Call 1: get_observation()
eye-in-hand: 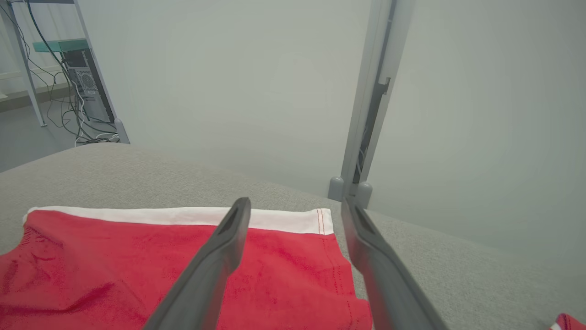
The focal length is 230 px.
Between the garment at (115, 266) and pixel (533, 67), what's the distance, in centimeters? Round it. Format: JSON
{"value_cm": 64}
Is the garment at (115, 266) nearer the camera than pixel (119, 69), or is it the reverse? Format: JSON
{"value": "garment at (115, 266)"}
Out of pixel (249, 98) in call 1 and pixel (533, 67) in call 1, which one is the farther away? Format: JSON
{"value": "pixel (249, 98) in call 1"}
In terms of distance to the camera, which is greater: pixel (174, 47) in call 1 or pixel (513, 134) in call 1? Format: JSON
{"value": "pixel (174, 47) in call 1"}
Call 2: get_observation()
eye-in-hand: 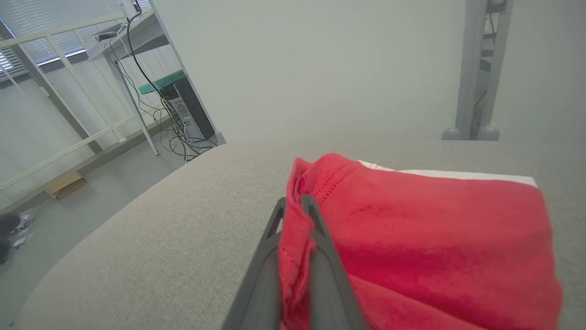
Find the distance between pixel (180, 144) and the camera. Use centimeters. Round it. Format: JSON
{"value_cm": 179}
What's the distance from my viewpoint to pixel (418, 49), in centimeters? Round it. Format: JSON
{"value_cm": 49}
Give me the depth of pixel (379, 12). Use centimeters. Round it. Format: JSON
{"value_cm": 49}
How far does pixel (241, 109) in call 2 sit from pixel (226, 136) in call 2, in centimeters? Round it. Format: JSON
{"value_cm": 22}
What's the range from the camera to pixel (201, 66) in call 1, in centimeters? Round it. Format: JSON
{"value_cm": 64}
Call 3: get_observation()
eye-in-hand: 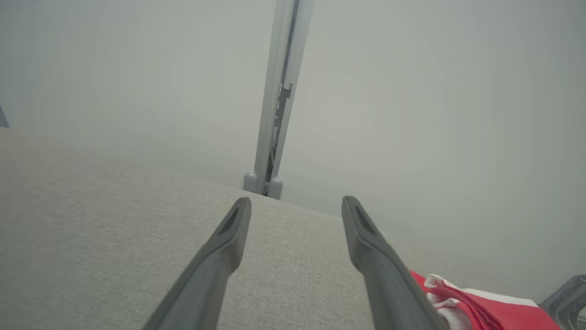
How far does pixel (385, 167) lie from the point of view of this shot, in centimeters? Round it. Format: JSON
{"value_cm": 58}
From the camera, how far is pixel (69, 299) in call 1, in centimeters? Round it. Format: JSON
{"value_cm": 15}
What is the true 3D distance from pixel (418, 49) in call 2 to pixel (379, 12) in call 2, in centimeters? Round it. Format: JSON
{"value_cm": 12}
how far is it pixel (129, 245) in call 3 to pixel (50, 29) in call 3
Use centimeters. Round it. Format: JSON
{"value_cm": 78}
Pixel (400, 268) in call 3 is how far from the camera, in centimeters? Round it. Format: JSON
{"value_cm": 7}
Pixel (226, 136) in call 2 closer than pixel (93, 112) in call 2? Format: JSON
{"value": true}
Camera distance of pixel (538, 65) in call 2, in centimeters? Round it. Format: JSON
{"value_cm": 40}
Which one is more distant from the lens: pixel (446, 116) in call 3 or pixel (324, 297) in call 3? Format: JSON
{"value": "pixel (446, 116) in call 3"}
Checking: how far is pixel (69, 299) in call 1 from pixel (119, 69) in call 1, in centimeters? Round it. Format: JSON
{"value_cm": 93}
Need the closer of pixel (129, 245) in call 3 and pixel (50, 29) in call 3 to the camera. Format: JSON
{"value": "pixel (129, 245) in call 3"}
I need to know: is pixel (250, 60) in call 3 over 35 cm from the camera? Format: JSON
{"value": true}
